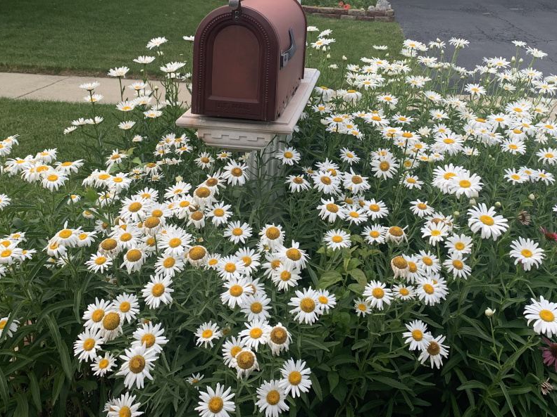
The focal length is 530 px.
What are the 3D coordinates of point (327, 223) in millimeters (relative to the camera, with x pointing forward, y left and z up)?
(2704, -243, -75)

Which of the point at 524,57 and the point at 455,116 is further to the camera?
the point at 524,57

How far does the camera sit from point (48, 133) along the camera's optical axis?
17.5 ft

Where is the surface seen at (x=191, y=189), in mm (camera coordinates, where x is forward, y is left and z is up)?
(3002, 496, 108)

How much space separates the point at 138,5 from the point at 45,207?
1107 cm

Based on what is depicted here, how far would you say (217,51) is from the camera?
2550 mm

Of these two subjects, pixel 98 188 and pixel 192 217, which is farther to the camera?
pixel 98 188

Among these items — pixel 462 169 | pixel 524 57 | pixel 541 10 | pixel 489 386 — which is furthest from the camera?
pixel 541 10

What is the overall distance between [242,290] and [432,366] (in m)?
0.79

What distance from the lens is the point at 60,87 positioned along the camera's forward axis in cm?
691

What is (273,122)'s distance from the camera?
2.66m

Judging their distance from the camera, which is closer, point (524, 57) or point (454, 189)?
point (454, 189)

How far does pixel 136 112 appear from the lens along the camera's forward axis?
380cm

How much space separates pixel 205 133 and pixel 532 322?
169 centimetres

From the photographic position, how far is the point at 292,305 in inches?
80.2

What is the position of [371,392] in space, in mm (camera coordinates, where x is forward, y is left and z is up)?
(2253, -388, -769)

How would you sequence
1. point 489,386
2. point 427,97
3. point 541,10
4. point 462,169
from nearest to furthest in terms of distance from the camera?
point 489,386
point 462,169
point 427,97
point 541,10

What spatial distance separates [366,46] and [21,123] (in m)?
6.12

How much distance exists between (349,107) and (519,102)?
112 centimetres

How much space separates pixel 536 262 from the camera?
6.87 feet

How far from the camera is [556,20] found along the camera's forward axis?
13438 millimetres

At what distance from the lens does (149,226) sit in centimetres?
211

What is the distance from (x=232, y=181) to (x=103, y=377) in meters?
1.04
